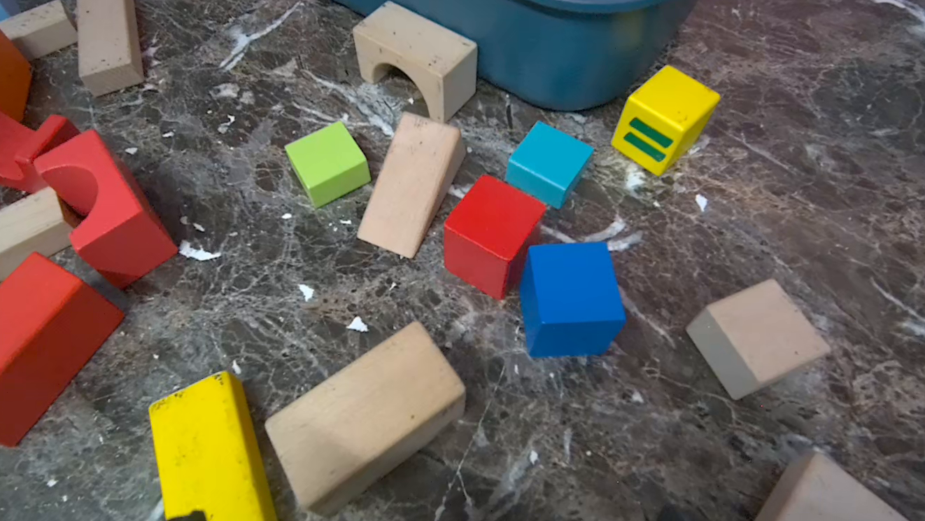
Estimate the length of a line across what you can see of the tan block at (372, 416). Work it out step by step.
Physical size ≈ 5.9 cm
Opposite edges: (286, 475), (449, 365)
Size in pixels = √((449 - 286)² + (475 - 365)²) = 197 px
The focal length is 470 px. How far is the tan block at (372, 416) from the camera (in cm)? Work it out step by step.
Depth = focal length × physical size / size in pixels = 470 × 5.9 / 197 = 14.1 cm
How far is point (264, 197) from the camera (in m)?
0.231
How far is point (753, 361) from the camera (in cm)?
16.0
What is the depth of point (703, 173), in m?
0.224
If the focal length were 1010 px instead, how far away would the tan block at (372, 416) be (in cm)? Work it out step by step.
Depth = focal length × physical size / size in pixels = 1010 × 5.9 / 197 = 30.2 cm
